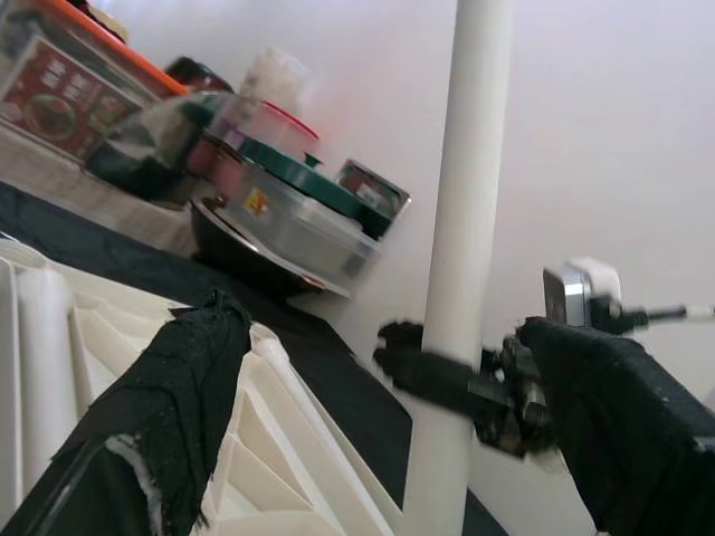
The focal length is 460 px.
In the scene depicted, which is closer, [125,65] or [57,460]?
[57,460]

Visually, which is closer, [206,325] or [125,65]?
[206,325]

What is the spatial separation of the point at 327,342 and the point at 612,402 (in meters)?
0.90

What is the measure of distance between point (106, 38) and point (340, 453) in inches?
38.40

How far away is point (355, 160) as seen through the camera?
1218 mm

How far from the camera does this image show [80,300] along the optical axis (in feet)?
1.52

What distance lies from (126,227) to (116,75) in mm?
339

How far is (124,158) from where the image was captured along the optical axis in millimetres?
1029

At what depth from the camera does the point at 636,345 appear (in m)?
0.08

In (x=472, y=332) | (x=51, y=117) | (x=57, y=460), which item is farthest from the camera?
(x=51, y=117)

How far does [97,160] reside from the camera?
1004mm

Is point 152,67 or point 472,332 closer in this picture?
point 472,332

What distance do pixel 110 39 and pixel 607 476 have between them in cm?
117.9

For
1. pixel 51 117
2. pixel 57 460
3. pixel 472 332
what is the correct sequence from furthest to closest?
pixel 51 117 → pixel 472 332 → pixel 57 460

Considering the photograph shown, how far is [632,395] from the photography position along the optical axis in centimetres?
6.9

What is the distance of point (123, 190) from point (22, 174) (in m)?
0.19

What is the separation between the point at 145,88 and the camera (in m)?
1.02

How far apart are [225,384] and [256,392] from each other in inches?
19.60

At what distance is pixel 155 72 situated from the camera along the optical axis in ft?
3.36

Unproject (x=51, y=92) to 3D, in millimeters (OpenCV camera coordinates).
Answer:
(-644, -373, 943)

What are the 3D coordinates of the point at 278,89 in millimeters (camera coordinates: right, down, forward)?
(-243, -536, 1345)

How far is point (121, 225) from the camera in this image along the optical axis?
1.08m

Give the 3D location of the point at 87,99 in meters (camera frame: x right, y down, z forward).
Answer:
(-0.590, -0.369, 0.976)
